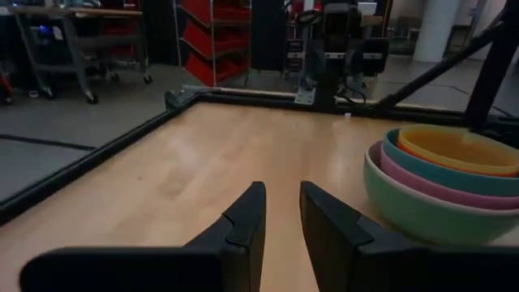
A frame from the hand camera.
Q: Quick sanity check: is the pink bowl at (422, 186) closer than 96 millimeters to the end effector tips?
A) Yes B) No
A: B
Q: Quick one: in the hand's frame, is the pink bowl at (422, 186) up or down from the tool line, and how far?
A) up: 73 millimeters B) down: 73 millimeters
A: B
